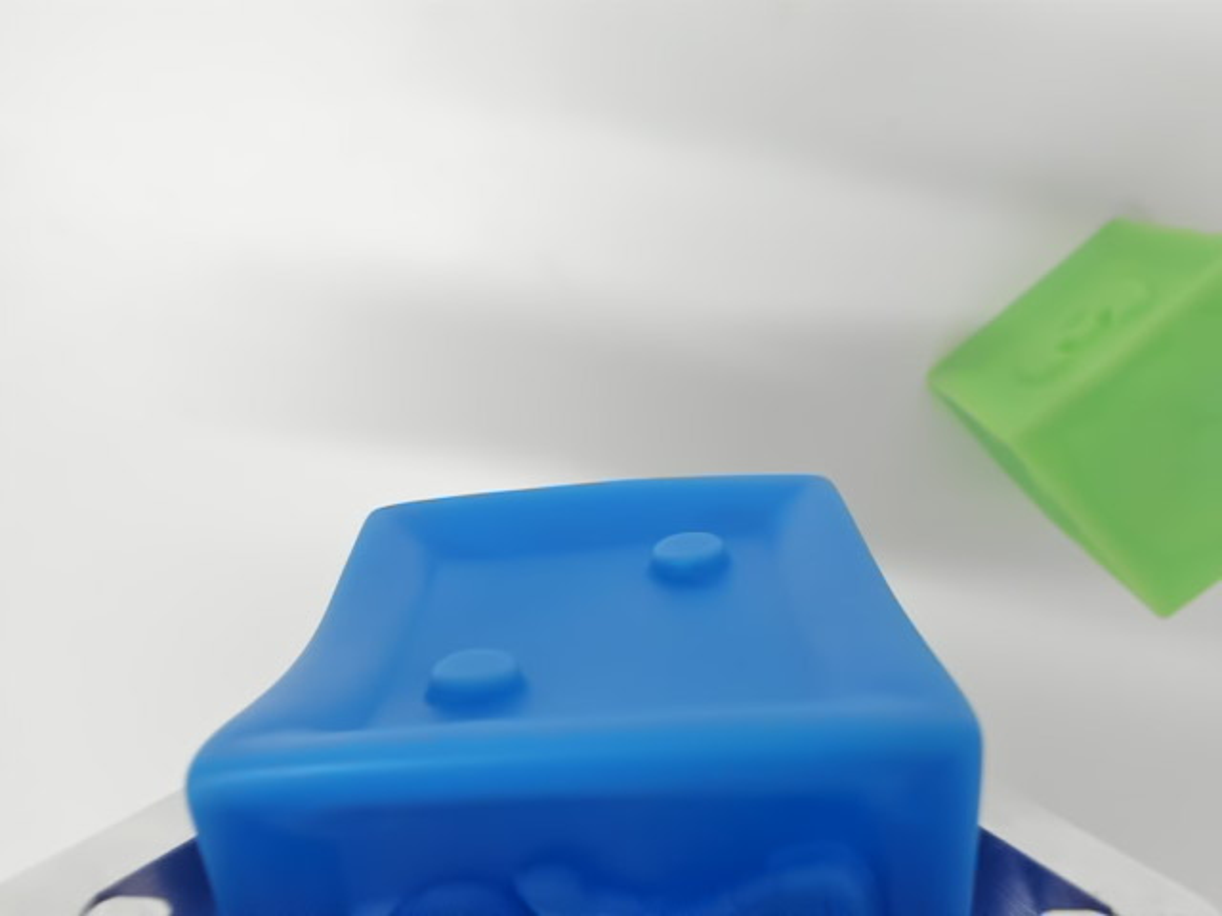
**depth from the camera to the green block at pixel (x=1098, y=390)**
18.3cm or so.

